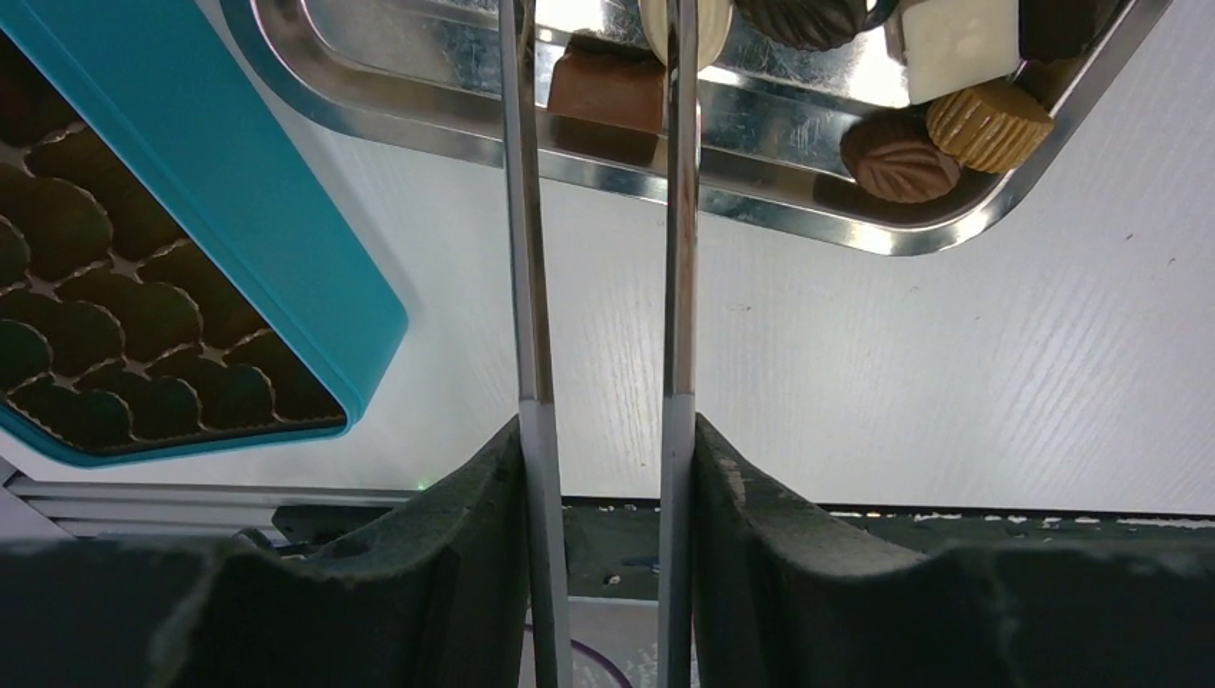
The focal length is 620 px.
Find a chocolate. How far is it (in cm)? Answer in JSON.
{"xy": [900, 168], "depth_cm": 19.1}
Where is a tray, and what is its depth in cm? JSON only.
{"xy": [381, 65], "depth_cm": 20.4}
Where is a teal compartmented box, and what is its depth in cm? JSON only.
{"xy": [204, 314], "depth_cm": 23.6}
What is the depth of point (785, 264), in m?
0.240
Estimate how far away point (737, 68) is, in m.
0.191
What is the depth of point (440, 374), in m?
0.309
